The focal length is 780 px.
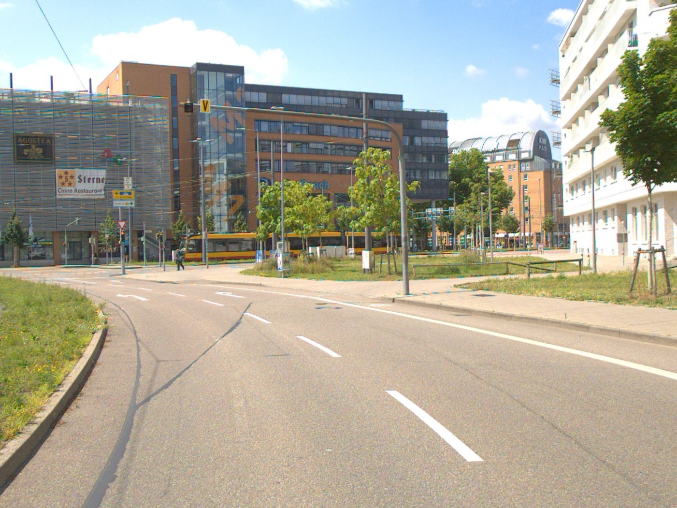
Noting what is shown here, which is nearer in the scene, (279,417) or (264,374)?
(279,417)

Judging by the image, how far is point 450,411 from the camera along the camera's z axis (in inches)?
299

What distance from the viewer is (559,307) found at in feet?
60.8

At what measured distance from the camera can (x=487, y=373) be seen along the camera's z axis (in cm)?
995

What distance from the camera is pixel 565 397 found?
8289 mm

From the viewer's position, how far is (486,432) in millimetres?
6802

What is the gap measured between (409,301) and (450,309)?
2.80 metres

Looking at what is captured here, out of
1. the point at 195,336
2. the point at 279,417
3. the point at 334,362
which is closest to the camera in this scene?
the point at 279,417

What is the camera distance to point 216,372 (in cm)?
1030

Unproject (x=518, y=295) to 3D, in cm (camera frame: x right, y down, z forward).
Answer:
(526, 114, 2293)

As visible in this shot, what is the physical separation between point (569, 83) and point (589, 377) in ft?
226

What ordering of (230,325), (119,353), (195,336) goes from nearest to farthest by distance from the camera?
(119,353)
(195,336)
(230,325)

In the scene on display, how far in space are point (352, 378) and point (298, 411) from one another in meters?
1.99

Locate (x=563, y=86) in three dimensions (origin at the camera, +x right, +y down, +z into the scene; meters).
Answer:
(22.26, -15.76, 77.61)

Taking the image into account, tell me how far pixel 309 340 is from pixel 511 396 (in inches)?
238

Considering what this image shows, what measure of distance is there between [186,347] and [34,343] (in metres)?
2.51

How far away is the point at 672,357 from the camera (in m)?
11.0

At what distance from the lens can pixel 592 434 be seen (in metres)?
6.68

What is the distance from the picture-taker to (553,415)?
7.36m

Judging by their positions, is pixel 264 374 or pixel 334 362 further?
pixel 334 362

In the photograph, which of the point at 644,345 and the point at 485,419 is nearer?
the point at 485,419

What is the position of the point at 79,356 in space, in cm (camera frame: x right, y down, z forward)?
(-354, 135, 1060)

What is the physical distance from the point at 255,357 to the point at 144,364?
1.64 metres
